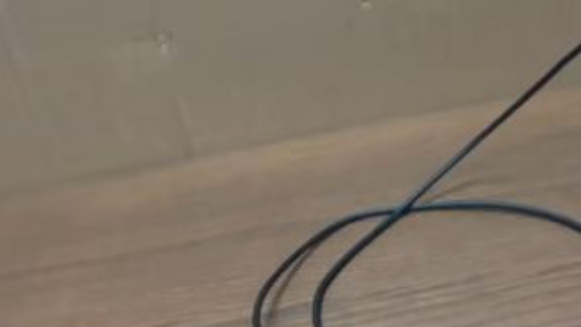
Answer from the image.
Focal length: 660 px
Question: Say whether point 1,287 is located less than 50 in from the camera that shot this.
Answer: yes

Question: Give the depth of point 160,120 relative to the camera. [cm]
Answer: around 64.9 cm

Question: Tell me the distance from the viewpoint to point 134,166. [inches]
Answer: around 26.5 in

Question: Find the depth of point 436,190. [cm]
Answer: around 50.3 cm

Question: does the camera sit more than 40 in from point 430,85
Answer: no

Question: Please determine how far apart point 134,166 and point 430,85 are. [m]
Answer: around 0.308 m

